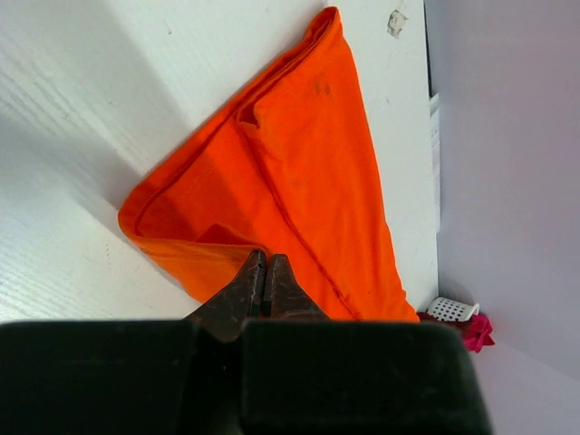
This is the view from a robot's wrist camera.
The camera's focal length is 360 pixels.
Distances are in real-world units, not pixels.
measured distance the spot at pixel column 478, row 276 to the spot at pixel column 439, row 83 - 47.7 cm
estimated 3D distance, the spot at pixel column 160, row 214 to the spot at pixel column 510, row 117 - 43.6 cm
d_depth(the spot at pixel column 478, row 276, the spot at pixel column 241, row 82) - 54.5 cm
range to the spot at pixel column 298, row 360 - 3.2 cm
